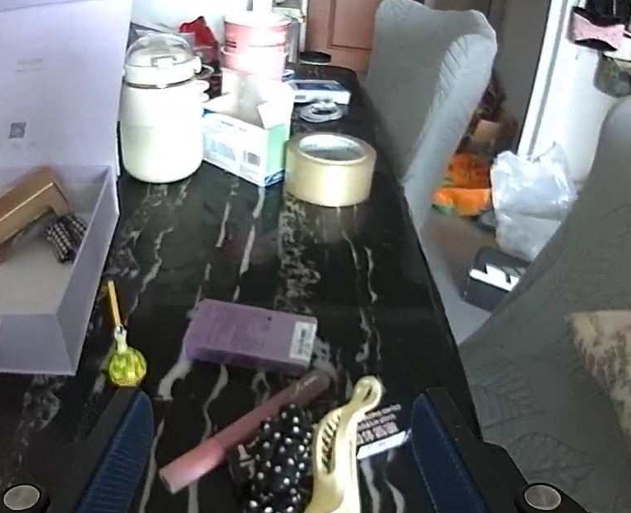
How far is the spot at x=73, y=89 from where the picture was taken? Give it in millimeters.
Close to 474 mm.
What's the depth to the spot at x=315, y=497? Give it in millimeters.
Estimated at 252 mm.
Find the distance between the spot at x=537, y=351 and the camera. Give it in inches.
That's 19.2 in.
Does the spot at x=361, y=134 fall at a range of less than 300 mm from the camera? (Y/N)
N
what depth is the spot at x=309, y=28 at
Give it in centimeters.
It's 372.8 cm away.
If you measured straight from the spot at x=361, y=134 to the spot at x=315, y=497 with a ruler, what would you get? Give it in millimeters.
602 mm or so.
